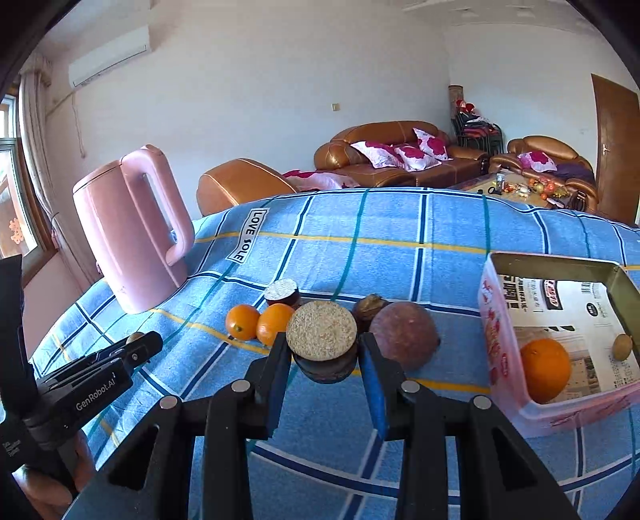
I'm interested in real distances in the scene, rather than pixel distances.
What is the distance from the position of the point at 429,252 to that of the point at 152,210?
1.175ft

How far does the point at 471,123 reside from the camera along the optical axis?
101.80 inches

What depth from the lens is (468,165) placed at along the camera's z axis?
7.293ft

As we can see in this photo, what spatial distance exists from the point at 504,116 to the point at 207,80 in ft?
13.06

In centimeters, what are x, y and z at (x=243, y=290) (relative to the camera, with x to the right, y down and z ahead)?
(-9.3, 1.8, 27.6)

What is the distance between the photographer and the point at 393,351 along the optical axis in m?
0.14

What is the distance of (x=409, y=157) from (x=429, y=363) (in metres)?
2.37

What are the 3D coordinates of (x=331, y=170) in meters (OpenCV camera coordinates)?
(0.085, -0.976, 2.148)

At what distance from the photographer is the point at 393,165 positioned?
1932 mm

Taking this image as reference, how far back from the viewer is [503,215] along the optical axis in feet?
0.74

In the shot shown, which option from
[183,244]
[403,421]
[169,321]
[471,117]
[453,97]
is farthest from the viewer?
[453,97]

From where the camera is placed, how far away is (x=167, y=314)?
0.27 meters

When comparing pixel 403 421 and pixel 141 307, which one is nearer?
pixel 403 421

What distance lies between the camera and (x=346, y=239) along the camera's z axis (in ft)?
0.95

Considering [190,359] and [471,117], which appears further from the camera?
[471,117]

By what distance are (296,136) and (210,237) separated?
220.3 centimetres

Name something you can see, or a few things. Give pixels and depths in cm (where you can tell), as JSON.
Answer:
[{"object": "purple round fruit", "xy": [404, 335], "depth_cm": 14.3}, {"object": "pink box", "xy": [496, 352], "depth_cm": 13.3}, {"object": "small brownish fruit", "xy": [622, 346]}, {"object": "dark knobbly fruit", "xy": [370, 306], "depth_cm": 19.7}, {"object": "large orange", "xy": [545, 370]}]

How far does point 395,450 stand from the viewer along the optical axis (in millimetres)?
114
